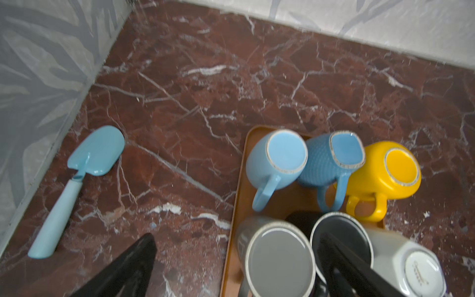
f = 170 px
- Which one, the white mug at (406, 264) or the black mug at (315, 224), is farther from the gripper's fingertips? Return JSON.
- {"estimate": "white mug"}
- Would the gripper be moving away from the orange tray at (294, 198) if it traveled left? Return JSON.
- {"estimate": true}
- Tell me if the light-blue mug at (276, 162) is on the right or left side of the gripper as shown in the photo. Return JSON.
- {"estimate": "right"}
- To drag the orange tray at (294, 198) across to the white mug at (406, 264), does it go up or down in the image? Return JSON.
- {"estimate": "down"}
- quick depth q: does the orange tray at (294, 198) need to go farther from the cam or closer to the cam to get to the black mug at (315, 224)? Return JSON.
- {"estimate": "closer"}
